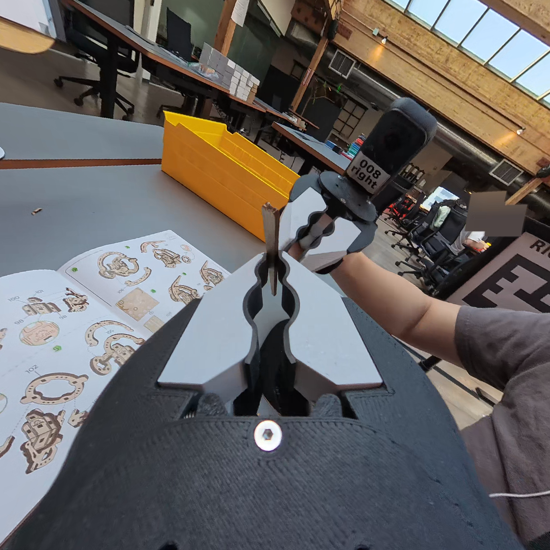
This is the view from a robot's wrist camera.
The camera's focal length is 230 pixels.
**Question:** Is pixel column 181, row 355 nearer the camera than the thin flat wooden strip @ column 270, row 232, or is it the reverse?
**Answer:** pixel column 181, row 355

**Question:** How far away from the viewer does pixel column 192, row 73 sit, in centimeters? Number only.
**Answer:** 196.3

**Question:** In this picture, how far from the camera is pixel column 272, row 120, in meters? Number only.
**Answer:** 4.238

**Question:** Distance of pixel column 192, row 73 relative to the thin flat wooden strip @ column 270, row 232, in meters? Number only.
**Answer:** 2.605

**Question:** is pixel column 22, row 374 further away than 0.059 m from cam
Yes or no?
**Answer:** Yes.

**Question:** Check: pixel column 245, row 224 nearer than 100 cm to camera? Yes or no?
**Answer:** Yes.

